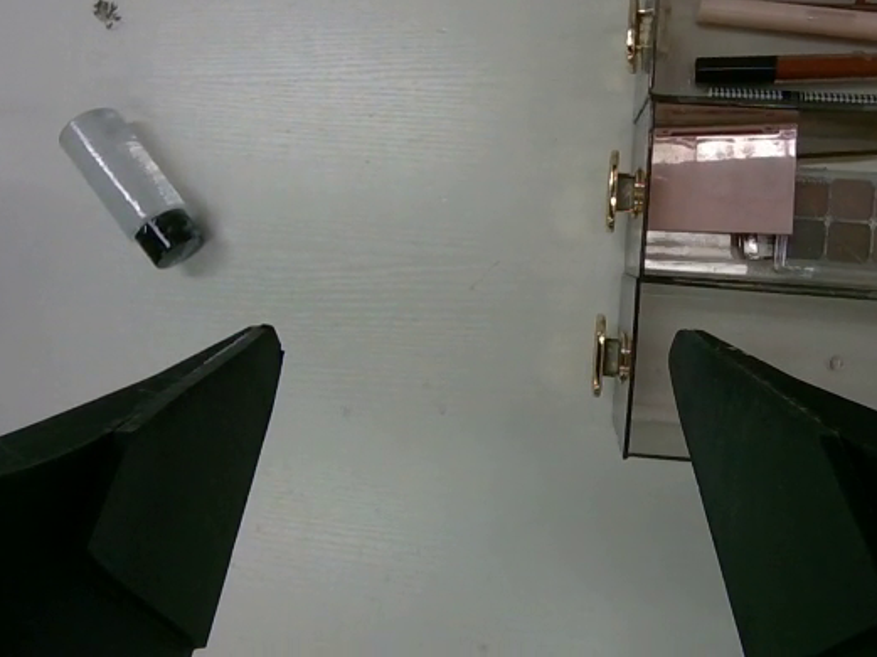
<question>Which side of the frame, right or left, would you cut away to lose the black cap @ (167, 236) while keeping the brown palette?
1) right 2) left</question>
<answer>2</answer>
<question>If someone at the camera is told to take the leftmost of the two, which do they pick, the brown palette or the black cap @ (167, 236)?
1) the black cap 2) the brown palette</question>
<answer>1</answer>
